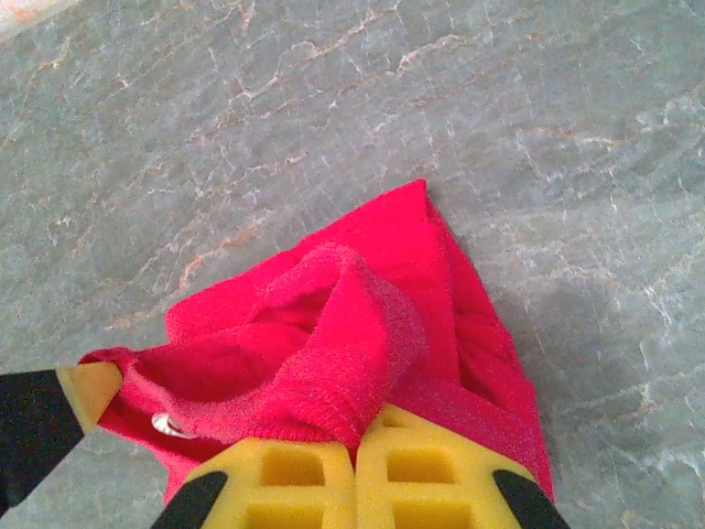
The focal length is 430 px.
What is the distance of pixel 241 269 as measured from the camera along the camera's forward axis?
299 mm

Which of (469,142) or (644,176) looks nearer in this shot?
(644,176)

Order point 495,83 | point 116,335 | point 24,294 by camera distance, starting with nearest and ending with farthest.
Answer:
point 495,83, point 116,335, point 24,294

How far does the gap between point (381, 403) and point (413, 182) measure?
17.7 centimetres

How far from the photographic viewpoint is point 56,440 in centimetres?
18.6

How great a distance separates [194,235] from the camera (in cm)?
32.2

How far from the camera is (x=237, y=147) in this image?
310mm

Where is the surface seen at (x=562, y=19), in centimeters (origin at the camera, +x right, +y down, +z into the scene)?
(10.6, -12.5, 22.0)

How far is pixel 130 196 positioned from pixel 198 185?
78 mm

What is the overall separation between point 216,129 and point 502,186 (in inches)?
8.38

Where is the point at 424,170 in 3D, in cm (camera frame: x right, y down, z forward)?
(3.9, -5.2, 24.6)

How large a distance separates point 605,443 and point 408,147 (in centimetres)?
18.2

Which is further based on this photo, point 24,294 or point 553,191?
point 24,294

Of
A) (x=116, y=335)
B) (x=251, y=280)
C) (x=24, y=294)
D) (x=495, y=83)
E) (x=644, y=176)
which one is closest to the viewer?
(x=644, y=176)

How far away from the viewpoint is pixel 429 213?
0.776 feet

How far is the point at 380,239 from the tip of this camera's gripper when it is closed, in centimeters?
15.4

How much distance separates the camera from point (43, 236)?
0.410 m

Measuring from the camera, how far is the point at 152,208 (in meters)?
0.344

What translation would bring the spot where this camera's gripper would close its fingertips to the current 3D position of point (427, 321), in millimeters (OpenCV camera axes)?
(33, -7, 111)

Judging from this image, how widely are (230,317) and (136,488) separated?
173 millimetres

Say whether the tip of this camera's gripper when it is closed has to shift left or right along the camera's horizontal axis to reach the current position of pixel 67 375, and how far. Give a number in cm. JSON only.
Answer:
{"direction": "left", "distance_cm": 13.7}

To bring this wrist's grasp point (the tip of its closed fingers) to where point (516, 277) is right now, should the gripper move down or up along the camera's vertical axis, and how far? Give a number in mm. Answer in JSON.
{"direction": "up", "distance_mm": 27}

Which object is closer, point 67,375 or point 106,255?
point 67,375

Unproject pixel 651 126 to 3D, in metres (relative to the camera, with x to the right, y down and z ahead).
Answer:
(0.138, -0.063, 0.199)

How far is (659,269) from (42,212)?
0.497m

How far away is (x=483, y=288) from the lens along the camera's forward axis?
0.721ft

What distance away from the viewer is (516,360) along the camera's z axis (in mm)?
207
